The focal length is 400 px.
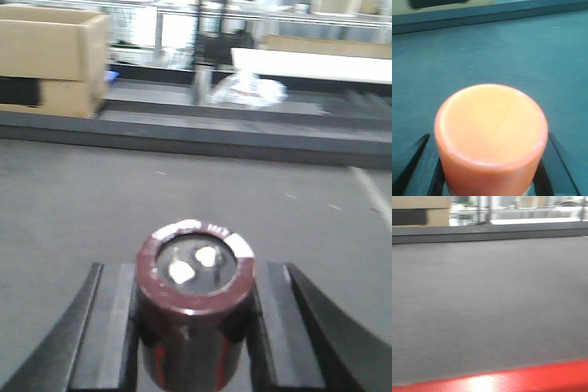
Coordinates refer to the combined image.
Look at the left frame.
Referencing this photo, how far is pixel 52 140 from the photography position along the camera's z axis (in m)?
1.05

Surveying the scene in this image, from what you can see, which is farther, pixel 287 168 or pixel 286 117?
pixel 286 117

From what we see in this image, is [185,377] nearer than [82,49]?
Yes

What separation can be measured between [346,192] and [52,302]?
2.196 feet

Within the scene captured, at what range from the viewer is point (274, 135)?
99.4cm

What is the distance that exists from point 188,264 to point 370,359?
0.149 feet

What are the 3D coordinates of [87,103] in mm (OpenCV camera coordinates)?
(-282, -242, 1047)

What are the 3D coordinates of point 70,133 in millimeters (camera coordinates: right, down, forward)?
(-323, -161, 1036)

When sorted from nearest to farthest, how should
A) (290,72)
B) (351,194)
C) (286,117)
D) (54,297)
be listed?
1. (54,297)
2. (351,194)
3. (286,117)
4. (290,72)

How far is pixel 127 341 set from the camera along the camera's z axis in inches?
3.36

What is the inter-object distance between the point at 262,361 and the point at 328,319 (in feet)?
0.06

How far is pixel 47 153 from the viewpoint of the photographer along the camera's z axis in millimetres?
996

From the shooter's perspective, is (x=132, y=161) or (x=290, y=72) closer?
(x=132, y=161)

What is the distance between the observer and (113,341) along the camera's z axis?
84 mm

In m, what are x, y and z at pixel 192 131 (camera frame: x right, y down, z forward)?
(-0.009, -0.160, 1.004)

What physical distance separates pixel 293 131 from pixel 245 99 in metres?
0.52

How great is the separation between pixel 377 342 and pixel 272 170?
3.040ft

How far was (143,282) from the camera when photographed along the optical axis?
97 millimetres

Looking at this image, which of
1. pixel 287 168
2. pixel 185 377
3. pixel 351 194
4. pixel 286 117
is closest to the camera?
pixel 185 377

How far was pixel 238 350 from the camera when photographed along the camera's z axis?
11.6 centimetres

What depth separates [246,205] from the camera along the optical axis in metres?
0.85

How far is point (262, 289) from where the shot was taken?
100mm

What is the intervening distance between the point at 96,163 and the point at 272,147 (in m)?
0.43
